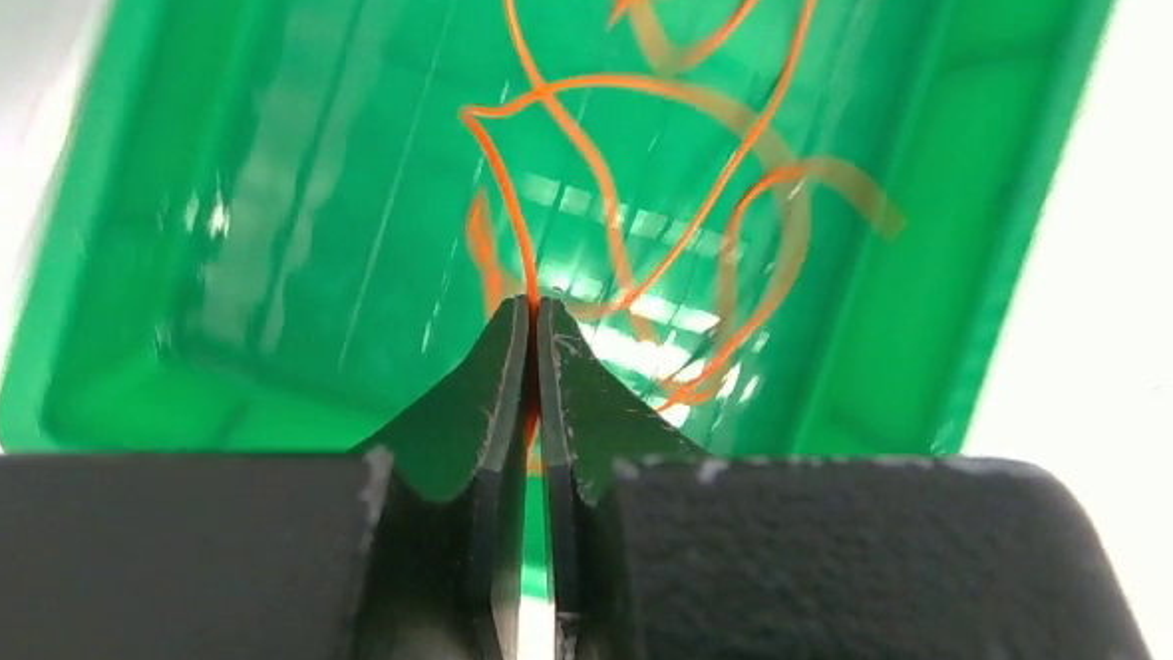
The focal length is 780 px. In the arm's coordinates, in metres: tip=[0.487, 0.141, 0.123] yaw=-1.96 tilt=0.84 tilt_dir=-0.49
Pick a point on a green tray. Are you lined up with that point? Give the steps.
Green tray: pixel (255, 283)
Going straight down, the gripper lands at: (502, 262)
Offset right in the image ≈ -0.080 m
Offset up in the image ≈ -0.006 m
Image right, in the arm's axes = (cos(yaw), sin(yaw)) = (cos(-1.96), sin(-1.96)) = (-0.379, -0.925)
Image up, in the arm's axes = (-sin(yaw), cos(yaw)) = (0.925, -0.379)
Move = offset right · image right + offset up · image up = -0.080 · (-0.379, -0.925) + (-0.006) · (0.925, -0.379) = (0.025, 0.076) m
Goal = tip + move = (0.487, 0.141) + (0.025, 0.076) = (0.512, 0.217) m
Distance to move = √(0.025² + 0.076²) = 0.080 m
Lined up (within 0.02 m)? 0.080 ≥ 0.02, so no
